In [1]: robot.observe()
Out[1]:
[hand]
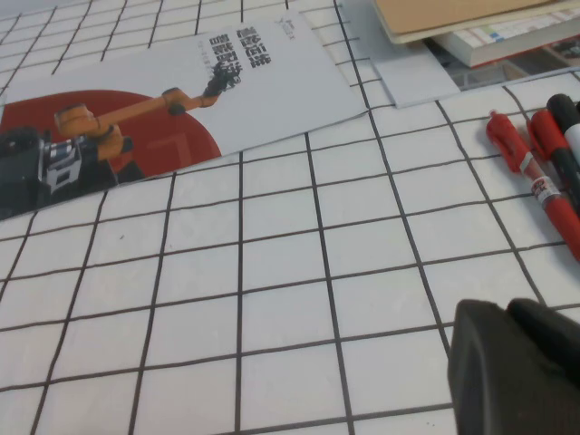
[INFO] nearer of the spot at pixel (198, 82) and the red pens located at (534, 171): The red pens located at (534, 171).
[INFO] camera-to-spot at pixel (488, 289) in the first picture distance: 28.0 cm.
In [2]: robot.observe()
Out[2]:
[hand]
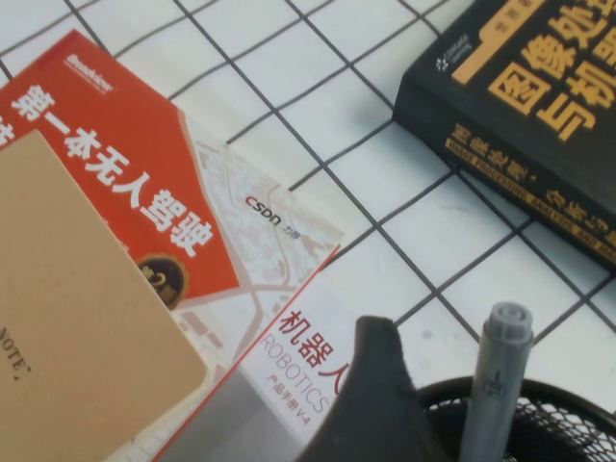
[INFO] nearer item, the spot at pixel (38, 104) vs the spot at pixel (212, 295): The spot at pixel (212, 295).
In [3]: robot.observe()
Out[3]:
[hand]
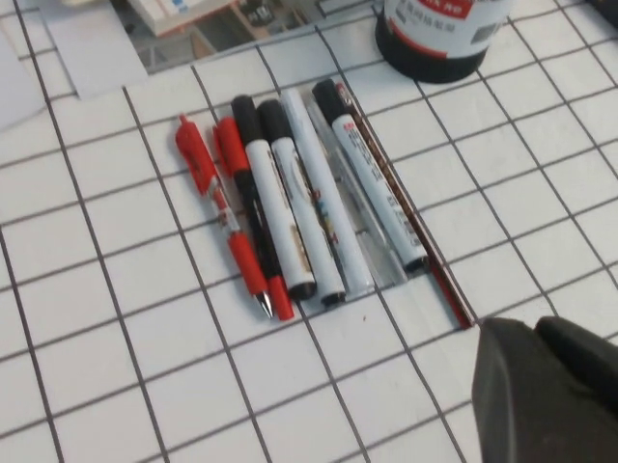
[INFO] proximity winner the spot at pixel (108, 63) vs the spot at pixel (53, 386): The spot at pixel (53, 386).
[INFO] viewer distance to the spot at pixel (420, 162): 40.5 cm.
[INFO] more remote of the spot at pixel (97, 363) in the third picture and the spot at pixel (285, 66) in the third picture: The spot at pixel (285, 66) in the third picture.
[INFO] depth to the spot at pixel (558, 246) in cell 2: 25.3 cm.
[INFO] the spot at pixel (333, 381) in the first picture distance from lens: 25.8 cm.
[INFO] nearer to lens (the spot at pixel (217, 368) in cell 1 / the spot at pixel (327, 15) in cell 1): The spot at pixel (217, 368) in cell 1.
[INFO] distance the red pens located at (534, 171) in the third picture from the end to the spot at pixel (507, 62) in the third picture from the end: 13.9 cm.
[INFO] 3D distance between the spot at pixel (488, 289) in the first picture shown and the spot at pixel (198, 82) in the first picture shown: 32.9 cm.
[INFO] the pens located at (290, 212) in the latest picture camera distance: 36.4 cm.
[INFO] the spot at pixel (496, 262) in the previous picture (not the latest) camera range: 25.1 cm.
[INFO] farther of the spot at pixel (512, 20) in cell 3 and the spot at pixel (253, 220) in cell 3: The spot at pixel (512, 20) in cell 3.
